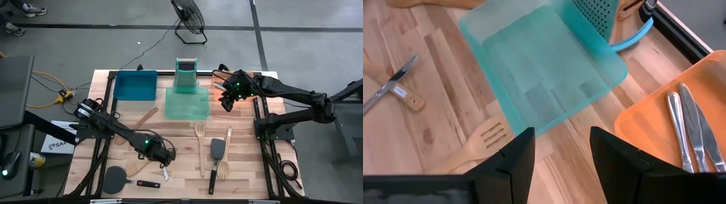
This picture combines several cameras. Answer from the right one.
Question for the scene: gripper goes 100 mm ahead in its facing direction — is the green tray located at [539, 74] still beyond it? yes
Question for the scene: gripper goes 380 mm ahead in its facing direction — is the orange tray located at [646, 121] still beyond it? no
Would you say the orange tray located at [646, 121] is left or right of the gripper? right
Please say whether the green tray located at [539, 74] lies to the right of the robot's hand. no
